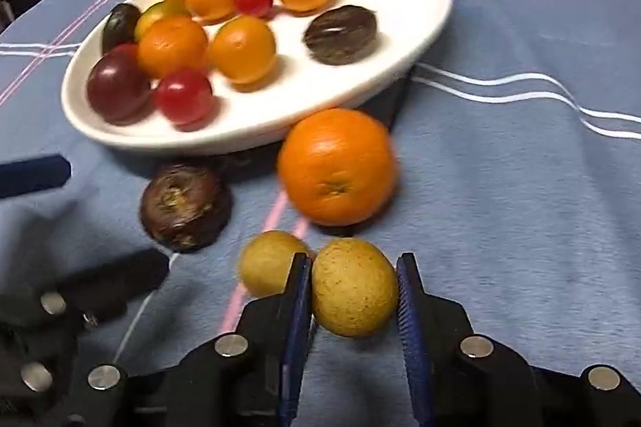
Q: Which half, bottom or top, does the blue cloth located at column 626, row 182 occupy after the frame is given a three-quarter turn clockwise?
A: top
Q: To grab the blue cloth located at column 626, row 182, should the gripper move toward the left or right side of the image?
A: right
